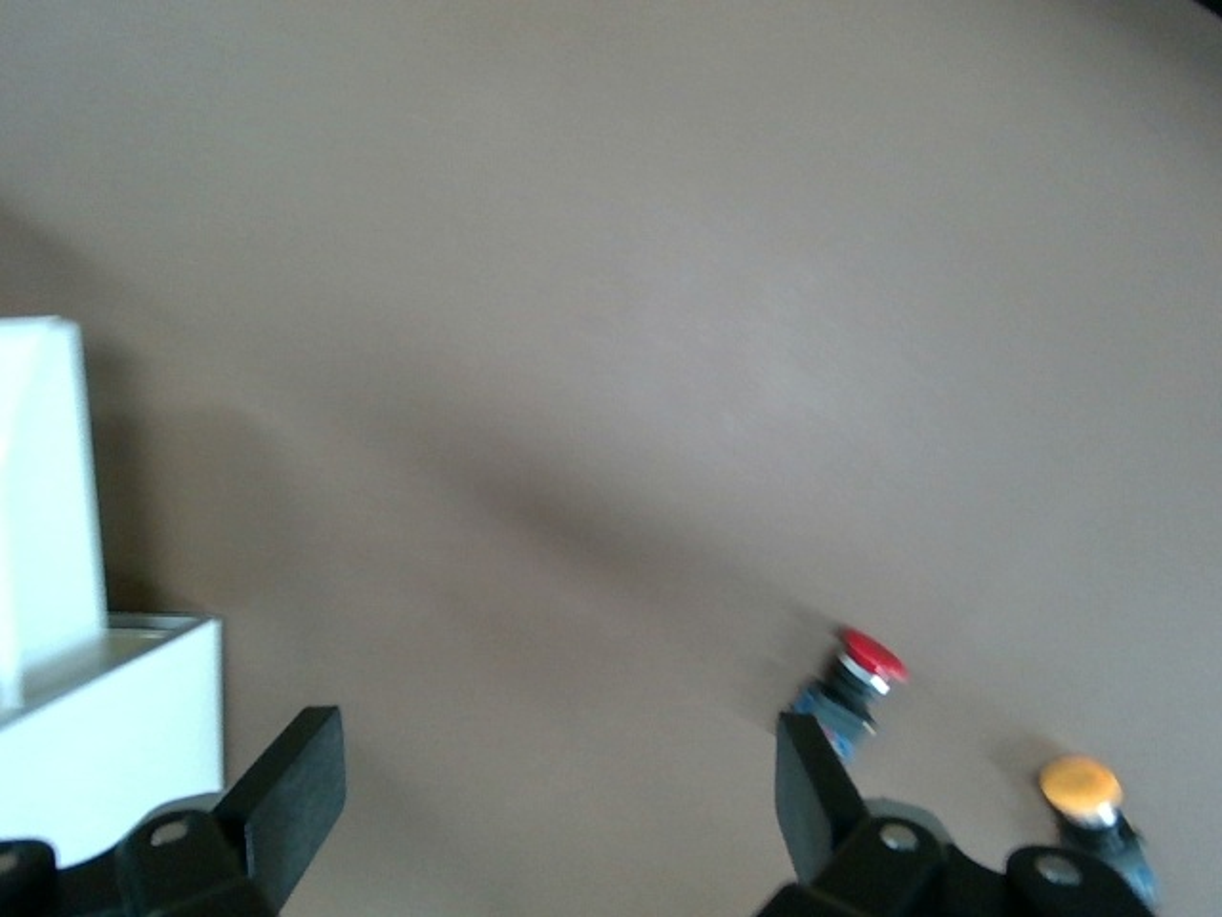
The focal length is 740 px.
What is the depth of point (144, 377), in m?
0.454
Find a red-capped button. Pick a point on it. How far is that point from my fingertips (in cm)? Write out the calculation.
Where the fingertips would meet: at (567, 730), depth: about 16.4 cm
Red-capped button: at (863, 648), depth: about 42.0 cm
Ahead = object depth - fingertip depth = 42.0 - 16.4 = 25.6 cm
Right of the fingertips: about 15.2 cm
Down from the fingertips: about 4.7 cm
Distance = sqrt(ahead^2 + right^2 + down^2) = sqrt(25.6^2 + 15.2^2 + 4.7^2) = 30.1 cm
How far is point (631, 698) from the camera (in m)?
0.456
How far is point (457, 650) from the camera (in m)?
0.460
